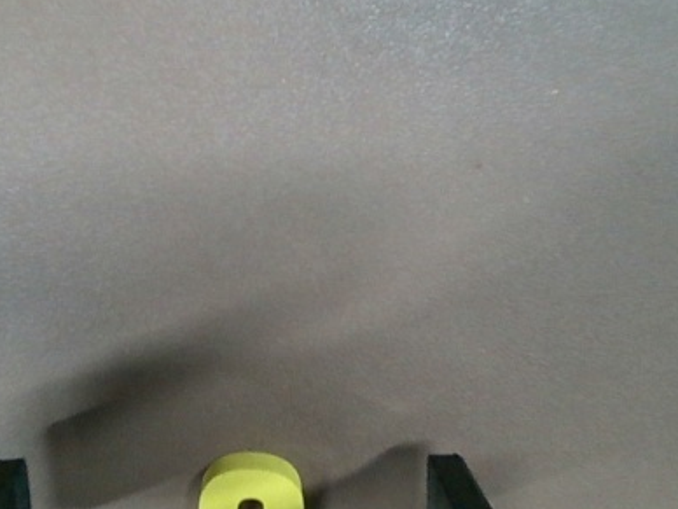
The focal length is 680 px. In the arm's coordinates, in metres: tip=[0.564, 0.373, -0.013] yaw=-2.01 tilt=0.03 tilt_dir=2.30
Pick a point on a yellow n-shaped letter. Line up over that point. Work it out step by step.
Yellow n-shaped letter: at (252, 478)
Where the gripper would land: (230, 466)
Error right in the image ≈ 0.006 m
Error up in the image ≈ 0.006 m
Image right, in the arm's axes = (cos(yaw), sin(yaw)) = (cos(-2.01), sin(-2.01)) = (-0.425, -0.905)
Image up, in the arm's axes = (-sin(yaw), cos(yaw)) = (0.905, -0.425)
Move = error right * image right + error up * image up = 0.006 * (-0.425, -0.905) + 0.006 * (0.905, -0.425) = (0.003, -0.008) m
New position = tip + move = (0.564, 0.373) + (0.003, -0.008) = (0.567, 0.365) m
Distance to move = sqrt(0.003^2 + (-0.008)^2) = 0.009 m
Lined up to begin with (within 0.02 m)? 0.009 < 0.02, so yes
